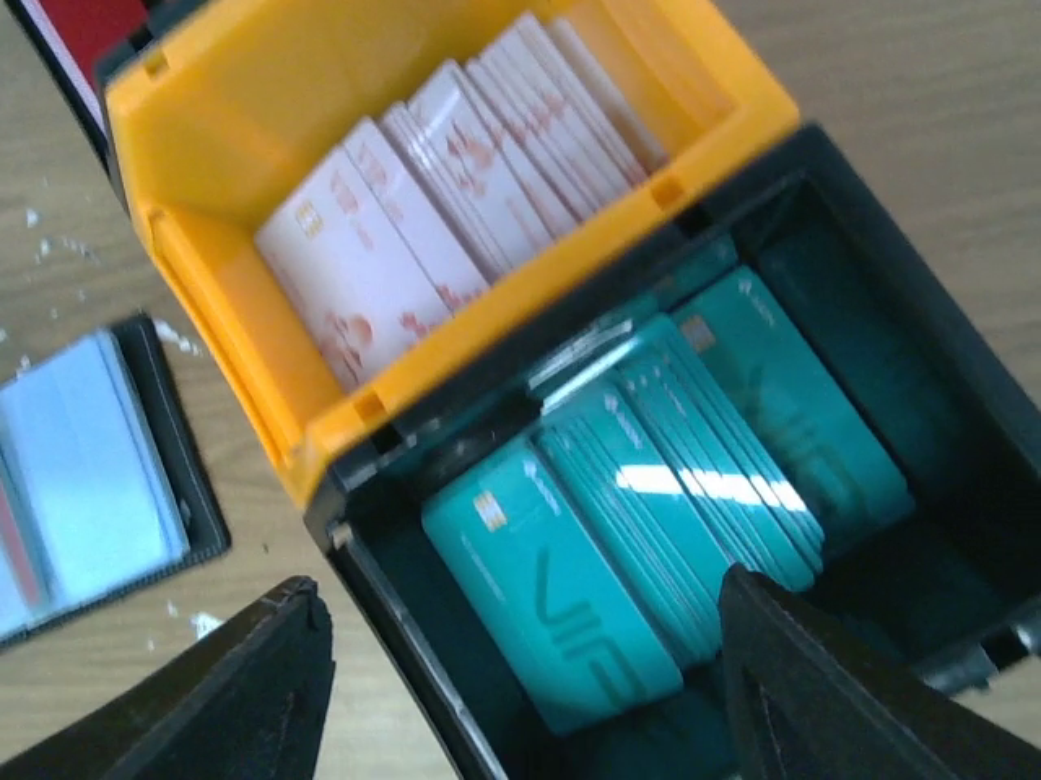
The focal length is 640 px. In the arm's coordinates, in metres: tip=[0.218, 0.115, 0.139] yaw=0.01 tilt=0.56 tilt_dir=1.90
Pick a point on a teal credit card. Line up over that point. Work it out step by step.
Teal credit card: at (570, 629)
Going straight down, the gripper lands at: (592, 518)
Gap right in the image ~ -0.008 m
Gap up in the image ~ -0.036 m
Image right, in the arm's axes = (cos(yaw), sin(yaw)) = (cos(0.01), sin(0.01)) = (1.000, 0.010)
Image up, in the arm's axes = (-sin(yaw), cos(yaw)) = (-0.010, 1.000)
Move = gap right * image right + gap up * image up = -0.008 * (1.000, 0.010) + (-0.036) * (-0.010, 1.000) = (-0.008, -0.036) m
New position = tip + move = (0.218, 0.115) + (-0.008, -0.036) = (0.210, 0.079) m
Length of the move = sqrt((-0.008)**2 + (-0.036)**2) = 0.037 m
Lined up before the move (within 0.02 m)? 0.037 >= 0.02, so no
